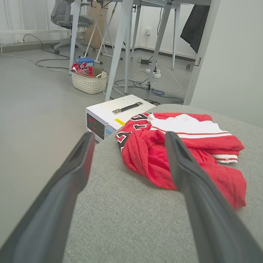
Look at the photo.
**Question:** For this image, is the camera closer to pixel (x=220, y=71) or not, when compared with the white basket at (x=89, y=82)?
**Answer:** yes

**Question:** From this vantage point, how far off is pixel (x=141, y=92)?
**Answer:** 158.1cm

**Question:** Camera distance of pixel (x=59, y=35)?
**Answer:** 281.1cm

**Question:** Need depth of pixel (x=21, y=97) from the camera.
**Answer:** 131.5cm

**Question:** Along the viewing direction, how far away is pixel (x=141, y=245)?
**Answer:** 21.7cm

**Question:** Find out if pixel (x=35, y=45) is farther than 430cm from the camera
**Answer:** no

